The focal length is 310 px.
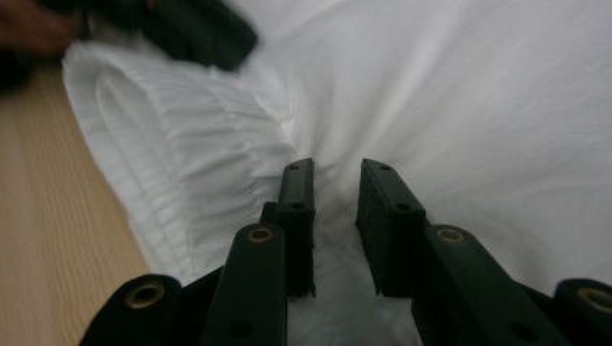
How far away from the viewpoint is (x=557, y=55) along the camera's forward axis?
5.98 inches

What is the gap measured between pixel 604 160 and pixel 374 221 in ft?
0.367

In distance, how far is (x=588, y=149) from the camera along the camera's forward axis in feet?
0.435

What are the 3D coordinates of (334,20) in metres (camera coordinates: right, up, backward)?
(0.018, 0.094, -0.194)

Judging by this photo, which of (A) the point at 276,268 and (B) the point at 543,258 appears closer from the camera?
(A) the point at 276,268

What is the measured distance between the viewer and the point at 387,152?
161mm

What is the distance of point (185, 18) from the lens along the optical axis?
0.653ft

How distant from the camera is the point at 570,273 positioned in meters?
0.095

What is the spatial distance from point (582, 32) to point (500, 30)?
0.035 meters

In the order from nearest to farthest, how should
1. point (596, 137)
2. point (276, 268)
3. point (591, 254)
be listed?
point (276, 268), point (591, 254), point (596, 137)

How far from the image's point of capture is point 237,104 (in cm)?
17.3

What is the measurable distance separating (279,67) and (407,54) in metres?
0.077

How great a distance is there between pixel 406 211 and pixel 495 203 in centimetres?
7.1

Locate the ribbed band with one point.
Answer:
[179,152]

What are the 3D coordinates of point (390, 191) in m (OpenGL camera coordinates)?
(0.023, -0.005, -0.086)

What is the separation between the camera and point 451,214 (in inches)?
5.27

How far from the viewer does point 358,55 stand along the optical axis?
181 millimetres

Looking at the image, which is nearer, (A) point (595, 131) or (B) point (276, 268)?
(B) point (276, 268)
